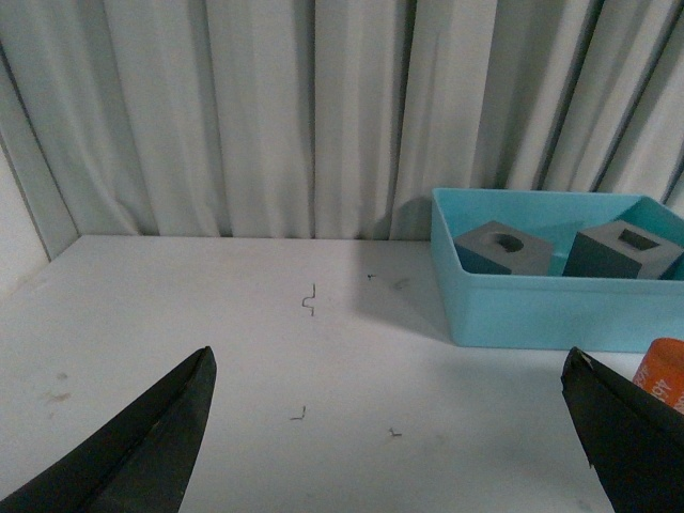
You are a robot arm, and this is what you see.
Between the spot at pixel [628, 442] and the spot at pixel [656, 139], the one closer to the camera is the spot at pixel [628, 442].
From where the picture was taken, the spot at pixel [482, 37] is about 511 mm away.
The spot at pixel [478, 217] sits 634 mm from the camera.
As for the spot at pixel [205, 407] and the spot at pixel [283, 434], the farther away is the spot at pixel [283, 434].
